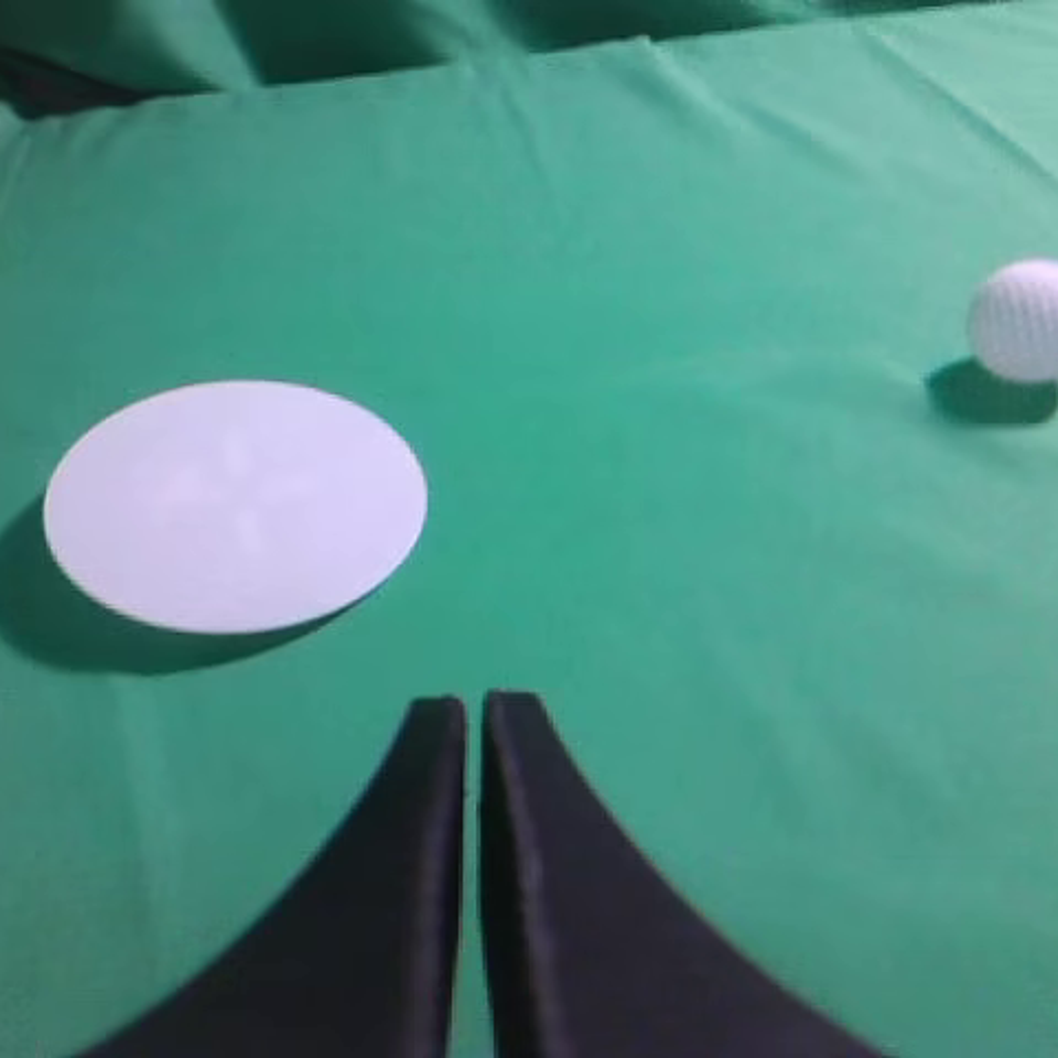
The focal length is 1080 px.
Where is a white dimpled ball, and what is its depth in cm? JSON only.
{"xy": [1034, 320], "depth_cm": 34.1}
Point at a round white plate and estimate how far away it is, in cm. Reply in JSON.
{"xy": [225, 508], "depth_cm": 34.0}
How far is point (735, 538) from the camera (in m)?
0.326
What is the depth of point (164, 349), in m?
0.434
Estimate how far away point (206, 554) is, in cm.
32.4
